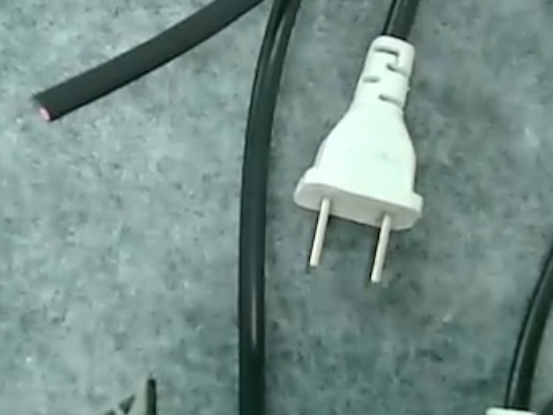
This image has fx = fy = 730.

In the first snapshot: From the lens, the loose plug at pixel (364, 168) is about 13.8cm away.
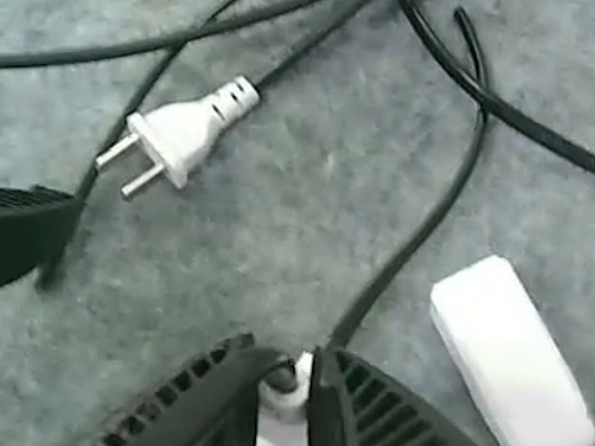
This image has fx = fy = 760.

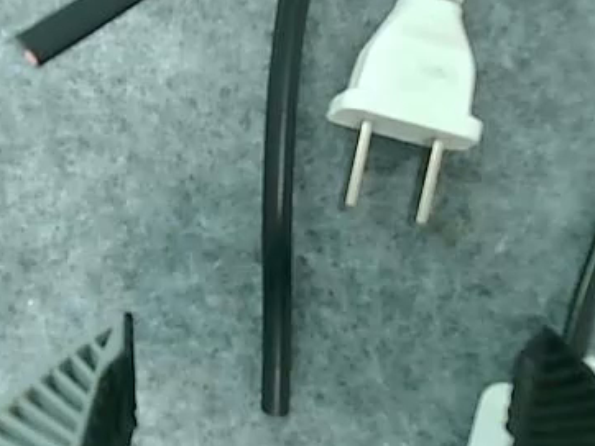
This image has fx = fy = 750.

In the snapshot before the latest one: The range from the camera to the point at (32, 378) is 22.4cm.
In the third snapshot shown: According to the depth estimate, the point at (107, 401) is 10.5cm from the camera.
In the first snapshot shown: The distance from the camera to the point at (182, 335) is 14.2cm.
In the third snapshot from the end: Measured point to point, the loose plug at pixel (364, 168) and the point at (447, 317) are 3.7cm apart.
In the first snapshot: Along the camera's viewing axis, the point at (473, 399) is 15.0cm out.
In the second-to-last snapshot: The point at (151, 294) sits 22.7cm from the camera.
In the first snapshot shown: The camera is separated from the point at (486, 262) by 15.2cm.
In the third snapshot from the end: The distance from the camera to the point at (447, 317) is 15.0cm.
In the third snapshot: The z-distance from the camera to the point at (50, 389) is 10.1cm.
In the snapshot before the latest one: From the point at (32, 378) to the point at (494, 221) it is 14.1cm.
